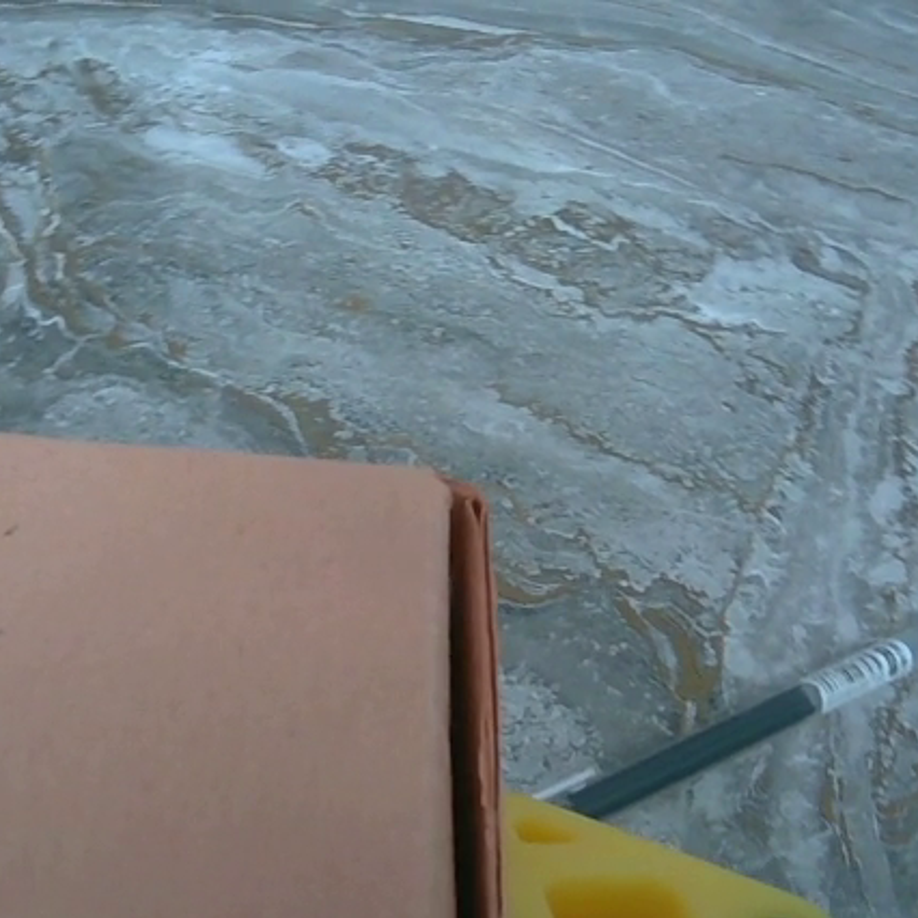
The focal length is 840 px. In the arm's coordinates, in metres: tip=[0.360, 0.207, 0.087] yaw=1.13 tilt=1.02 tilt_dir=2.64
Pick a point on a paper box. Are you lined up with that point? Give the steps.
Paper box: at (106, 712)
Where the gripper would land if it went straight down: (441, 836)
Offset right in the image ≈ -0.028 m
Offset up in the image ≈ 0.001 m
Image right, in the arm's axes = (cos(yaw), sin(yaw)) = (cos(1.13), sin(1.13)) = (0.427, 0.904)
Image up, in the arm's axes = (-sin(yaw), cos(yaw)) = (-0.904, 0.427)
Move = offset right · image right + offset up · image up = -0.028 · (0.427, 0.904) + 0.001 · (-0.904, 0.427) = (-0.013, -0.025) m
New position = tip + move = (0.360, 0.207) + (-0.013, -0.025) = (0.347, 0.182) m
Length of the move = √((-0.013)² + (-0.025)²) = 0.028 m
Lined up (within 0.02 m)? 0.028 ≥ 0.02, so no
